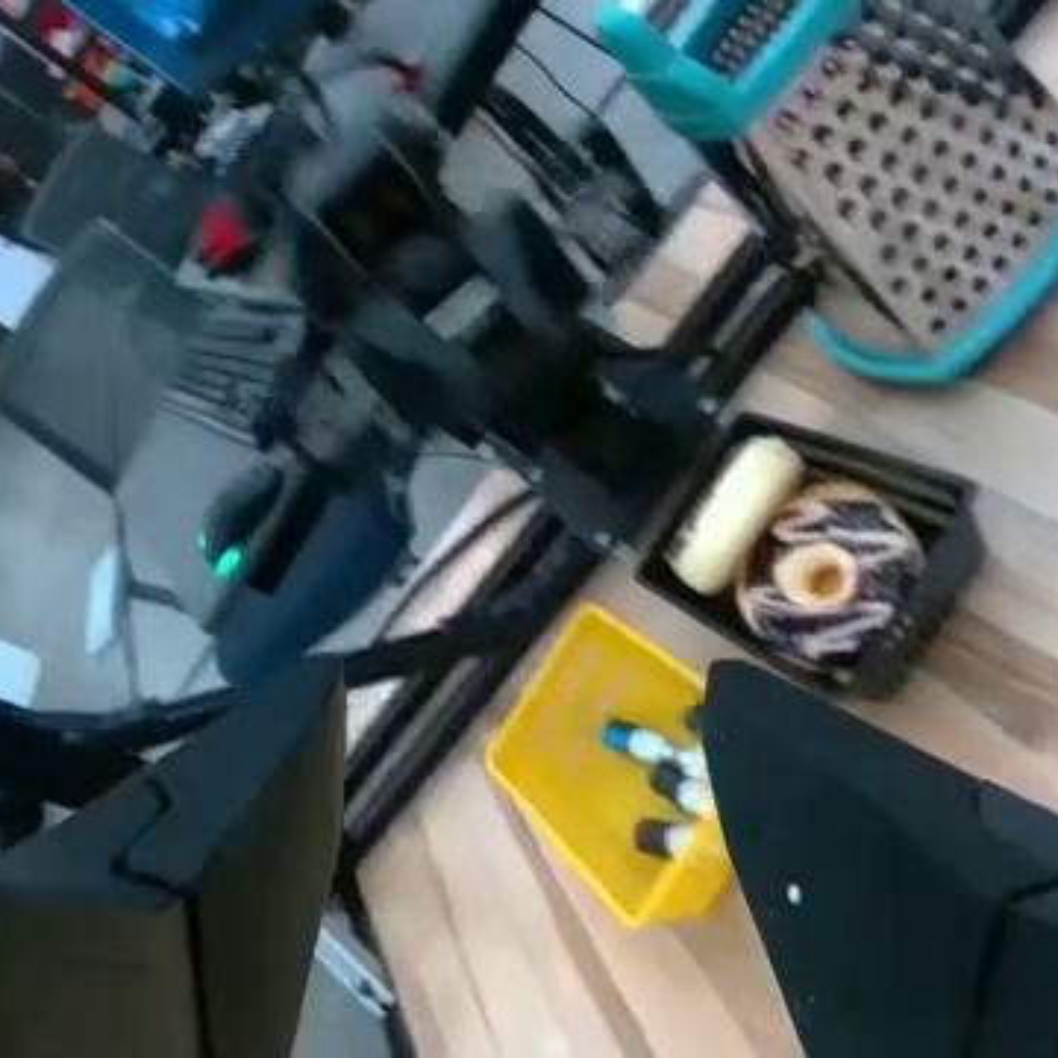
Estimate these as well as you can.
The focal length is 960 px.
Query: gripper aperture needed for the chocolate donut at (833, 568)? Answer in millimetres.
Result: Roughly 68 millimetres
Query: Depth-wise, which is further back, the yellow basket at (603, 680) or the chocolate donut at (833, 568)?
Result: The yellow basket
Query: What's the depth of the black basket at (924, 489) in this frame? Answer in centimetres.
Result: Roughly 42.6 centimetres
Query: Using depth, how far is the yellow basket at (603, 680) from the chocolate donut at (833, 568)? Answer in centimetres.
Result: Roughly 16.3 centimetres
